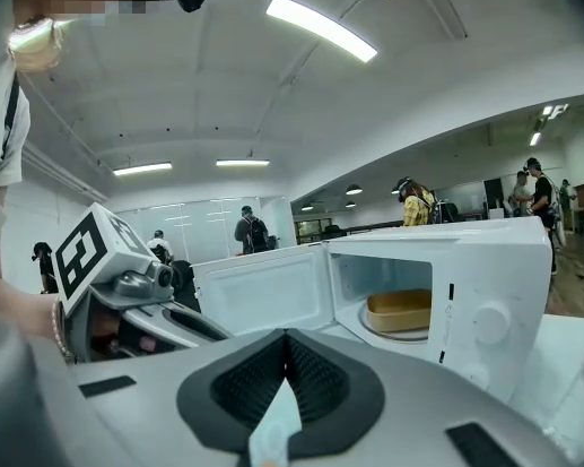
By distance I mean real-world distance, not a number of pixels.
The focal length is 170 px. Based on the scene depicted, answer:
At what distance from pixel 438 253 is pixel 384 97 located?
11.117 ft

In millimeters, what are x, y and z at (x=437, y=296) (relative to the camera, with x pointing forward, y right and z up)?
(180, 195, -82)

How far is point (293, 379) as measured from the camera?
0.09 m

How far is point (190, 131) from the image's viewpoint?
3.08 metres

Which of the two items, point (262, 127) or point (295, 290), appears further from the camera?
point (262, 127)

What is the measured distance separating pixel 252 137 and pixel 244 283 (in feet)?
13.91

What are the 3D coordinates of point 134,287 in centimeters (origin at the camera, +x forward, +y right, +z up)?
(9.9, -12.1, -4.1)

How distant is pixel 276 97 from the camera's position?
2774 mm

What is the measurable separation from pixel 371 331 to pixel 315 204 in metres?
5.33

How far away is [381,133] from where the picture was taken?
2528 millimetres

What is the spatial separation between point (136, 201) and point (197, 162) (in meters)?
1.85

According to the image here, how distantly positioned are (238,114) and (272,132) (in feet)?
3.38

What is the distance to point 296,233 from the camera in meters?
5.33

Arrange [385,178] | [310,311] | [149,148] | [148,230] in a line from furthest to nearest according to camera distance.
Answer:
1. [385,178]
2. [148,230]
3. [149,148]
4. [310,311]

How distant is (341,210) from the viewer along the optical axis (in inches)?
239.90

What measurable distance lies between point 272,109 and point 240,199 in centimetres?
239.9

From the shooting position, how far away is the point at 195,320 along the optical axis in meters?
0.14

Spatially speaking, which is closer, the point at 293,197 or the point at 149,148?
the point at 149,148

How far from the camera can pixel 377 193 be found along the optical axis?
4913 mm

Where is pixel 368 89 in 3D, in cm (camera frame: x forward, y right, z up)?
(241.5, 137.9, 256.1)

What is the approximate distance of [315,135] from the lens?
3823 millimetres

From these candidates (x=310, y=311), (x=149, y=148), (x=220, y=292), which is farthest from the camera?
(x=149, y=148)
